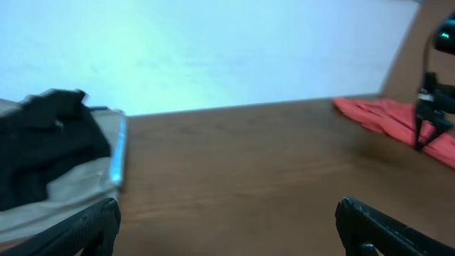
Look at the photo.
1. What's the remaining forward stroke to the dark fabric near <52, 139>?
The dark fabric near <52, 139>: 23.9 cm.
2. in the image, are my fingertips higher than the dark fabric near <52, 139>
No.
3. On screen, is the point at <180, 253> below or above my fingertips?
The point at <180, 253> appears below the fingertips in the 2D image.
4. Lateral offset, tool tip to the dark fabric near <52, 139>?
For the dark fabric near <52, 139>: 27.3 cm to the left.
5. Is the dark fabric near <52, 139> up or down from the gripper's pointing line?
In the gripper's frame, the vertical direction toward the dark fabric near <52, 139> is down.
